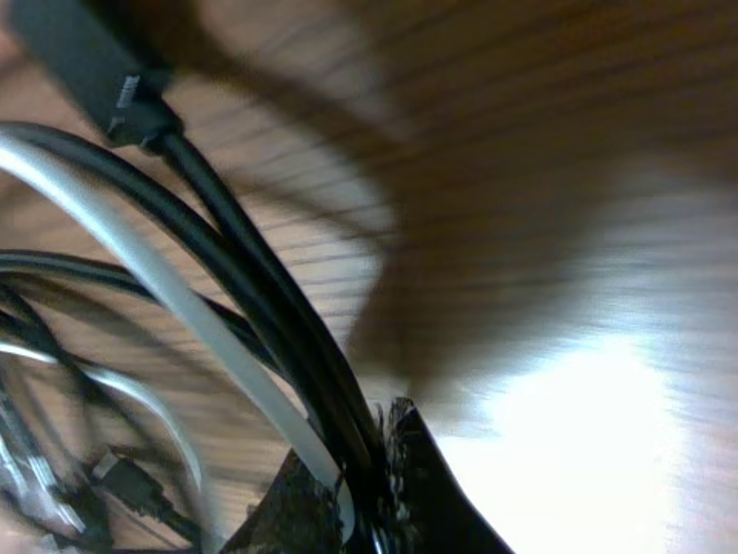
- Of the surface at 734,385 and the surface at 34,351, which lies nearer to the camera?
- That's the surface at 734,385.
- How far into the scene is the surface at 518,505, counting from the camera?
- Looks like 11.4 cm.
- Depth reading at the surface at 120,134?
- The depth is 8.1 cm.
- Check whether the distance from the camera to the surface at 509,333 exceeds 5.8 cm. Answer yes or no.
- yes
